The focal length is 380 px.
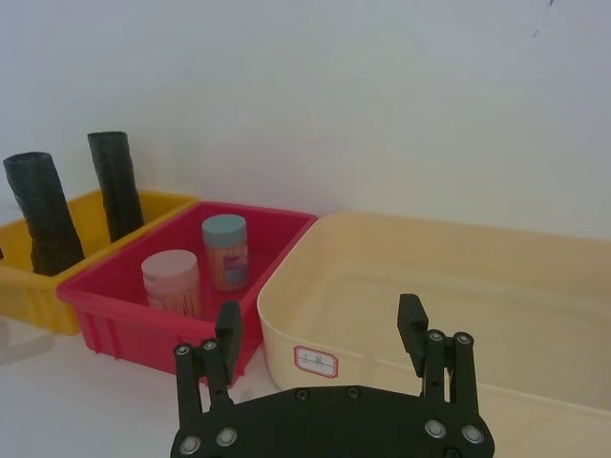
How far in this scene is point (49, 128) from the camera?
580 mm

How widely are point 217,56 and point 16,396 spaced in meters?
0.398

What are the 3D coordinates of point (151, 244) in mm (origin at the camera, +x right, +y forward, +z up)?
(-178, 427, -18)

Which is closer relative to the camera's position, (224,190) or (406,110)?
(406,110)

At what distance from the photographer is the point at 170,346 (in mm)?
310

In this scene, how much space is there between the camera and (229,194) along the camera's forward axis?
0.523 meters

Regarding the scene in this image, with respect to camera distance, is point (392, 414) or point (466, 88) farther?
point (466, 88)

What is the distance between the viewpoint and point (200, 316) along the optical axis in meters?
0.368

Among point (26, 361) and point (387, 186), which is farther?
point (387, 186)

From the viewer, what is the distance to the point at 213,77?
46.2cm

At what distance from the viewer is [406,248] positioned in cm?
45.8

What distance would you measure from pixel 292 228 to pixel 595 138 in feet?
1.093

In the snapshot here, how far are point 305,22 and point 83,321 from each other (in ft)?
1.210

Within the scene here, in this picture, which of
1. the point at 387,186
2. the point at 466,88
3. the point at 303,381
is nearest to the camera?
the point at 303,381

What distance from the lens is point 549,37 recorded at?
34.1 cm

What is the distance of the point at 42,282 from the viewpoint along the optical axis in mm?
340

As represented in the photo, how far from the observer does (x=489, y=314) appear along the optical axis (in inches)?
15.87

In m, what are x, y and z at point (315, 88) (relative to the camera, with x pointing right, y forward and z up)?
(0.009, 0.427, 0.161)

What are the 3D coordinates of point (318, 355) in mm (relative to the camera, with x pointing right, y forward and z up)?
(7, 249, -84)

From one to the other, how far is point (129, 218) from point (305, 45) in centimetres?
30.7

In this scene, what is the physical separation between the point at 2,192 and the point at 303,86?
0.611 metres

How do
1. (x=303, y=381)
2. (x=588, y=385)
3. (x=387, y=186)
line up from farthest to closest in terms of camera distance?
(x=387, y=186) > (x=588, y=385) > (x=303, y=381)

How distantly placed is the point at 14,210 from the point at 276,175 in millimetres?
519
